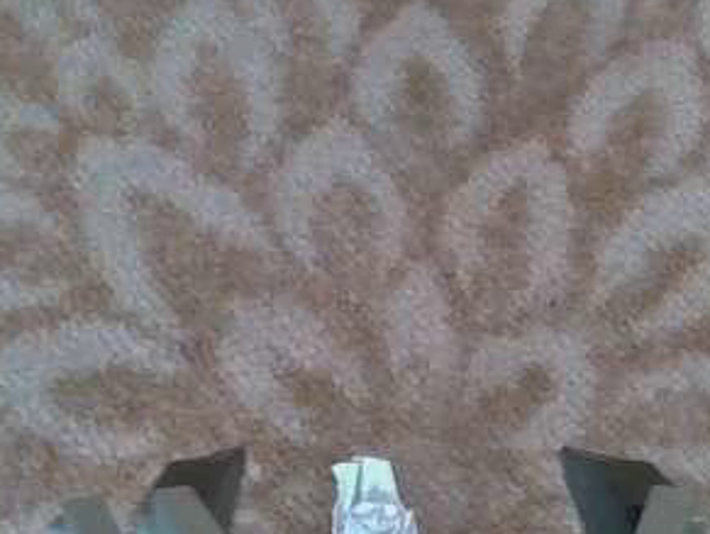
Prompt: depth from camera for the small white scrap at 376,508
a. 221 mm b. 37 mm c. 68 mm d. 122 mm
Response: a

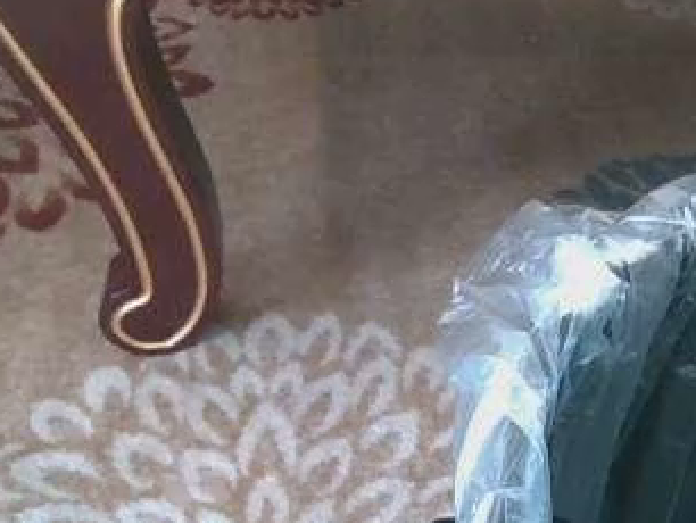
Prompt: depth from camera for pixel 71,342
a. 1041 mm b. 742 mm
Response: b

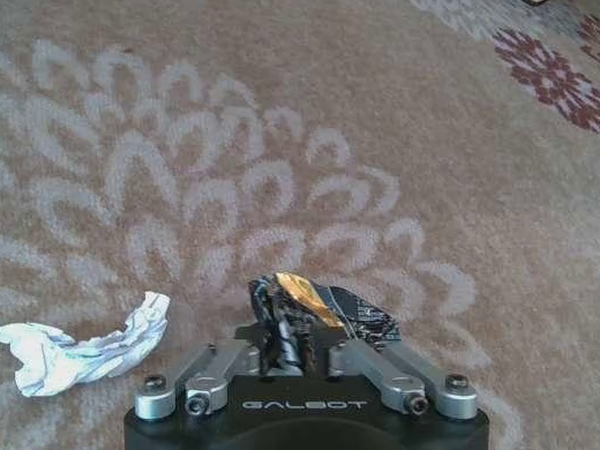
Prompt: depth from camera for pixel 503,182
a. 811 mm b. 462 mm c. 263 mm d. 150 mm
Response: b

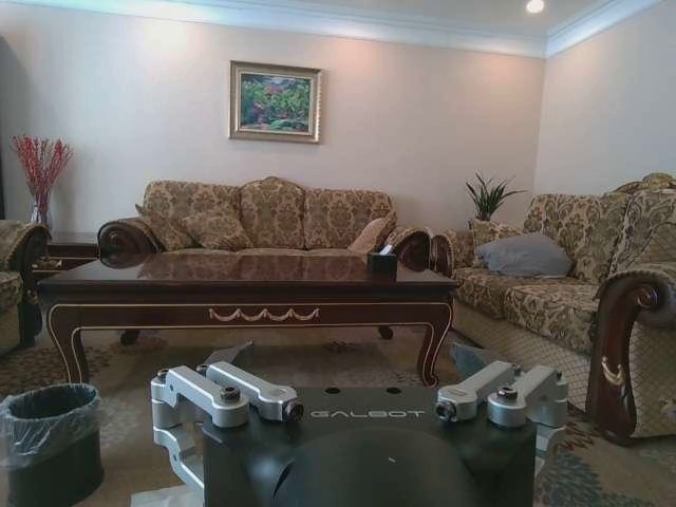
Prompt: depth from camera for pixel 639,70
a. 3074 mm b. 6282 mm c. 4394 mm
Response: a

